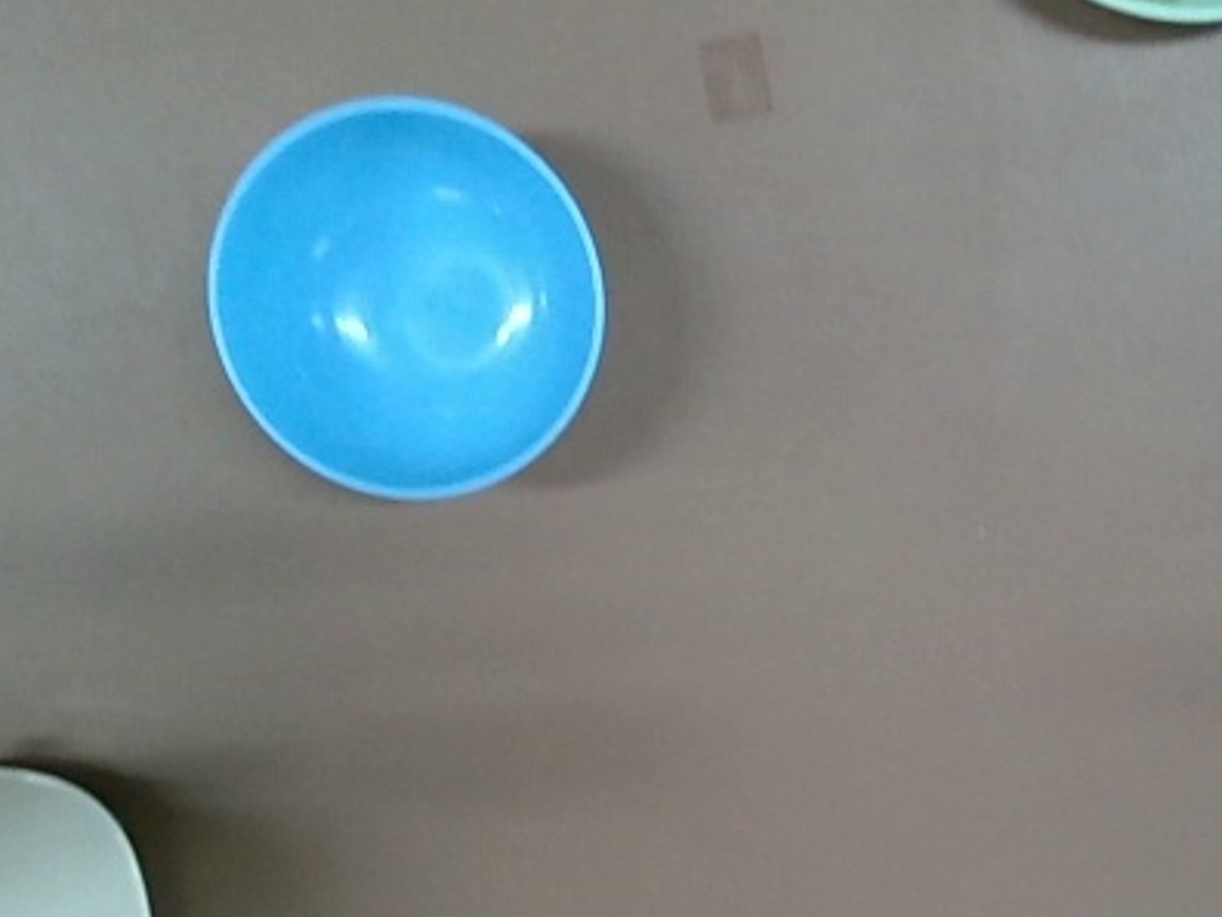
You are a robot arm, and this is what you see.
Operator: How wide is the blue bowl from the gripper's point of view?
[A] 8.2 cm [B] 13.6 cm
Robot: B
